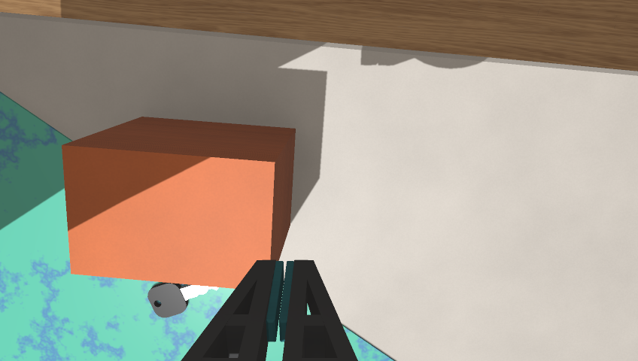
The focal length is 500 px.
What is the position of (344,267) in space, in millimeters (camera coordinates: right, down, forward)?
(13, 45, 259)

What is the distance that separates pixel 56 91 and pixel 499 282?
24.1 cm

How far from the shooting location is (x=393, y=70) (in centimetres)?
23.1

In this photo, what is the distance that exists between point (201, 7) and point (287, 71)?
744mm

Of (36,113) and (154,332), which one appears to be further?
(154,332)

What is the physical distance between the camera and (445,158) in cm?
24.1

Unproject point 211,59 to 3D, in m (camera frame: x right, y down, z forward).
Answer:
(-0.051, -0.057, 0.235)

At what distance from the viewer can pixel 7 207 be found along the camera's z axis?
26.0 cm

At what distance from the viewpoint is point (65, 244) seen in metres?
0.263

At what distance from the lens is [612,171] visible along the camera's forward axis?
23.8cm

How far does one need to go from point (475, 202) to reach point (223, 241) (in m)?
0.130

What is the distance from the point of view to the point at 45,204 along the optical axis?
0.258m

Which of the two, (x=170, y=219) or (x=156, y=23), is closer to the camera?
(x=170, y=219)

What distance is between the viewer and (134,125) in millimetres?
220

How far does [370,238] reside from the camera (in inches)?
10.00

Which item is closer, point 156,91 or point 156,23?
point 156,91

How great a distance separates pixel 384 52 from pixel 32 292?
226 mm
